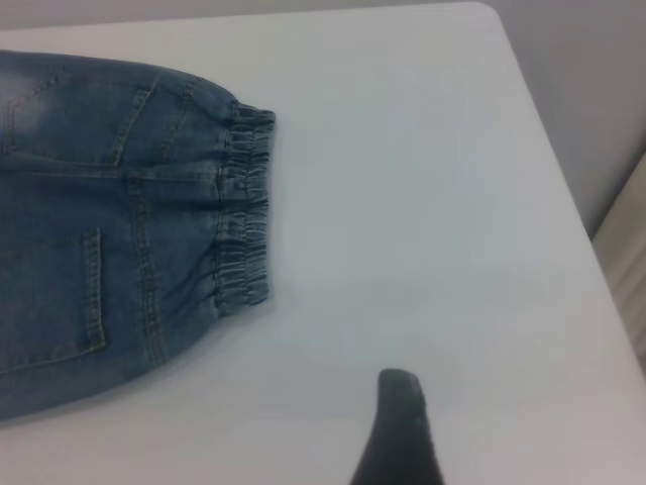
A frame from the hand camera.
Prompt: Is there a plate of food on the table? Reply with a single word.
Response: No

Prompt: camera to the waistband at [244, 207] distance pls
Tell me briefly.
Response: Approximately 20.9 inches.

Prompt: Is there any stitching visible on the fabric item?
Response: Yes, there is visible stitching.

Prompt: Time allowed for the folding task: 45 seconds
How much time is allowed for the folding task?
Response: The folding task is allowed 45 seconds.

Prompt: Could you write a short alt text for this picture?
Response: A blue denim garment with a gathered elastic edge lies on a white table, with a dark gripper tip in the foreground.

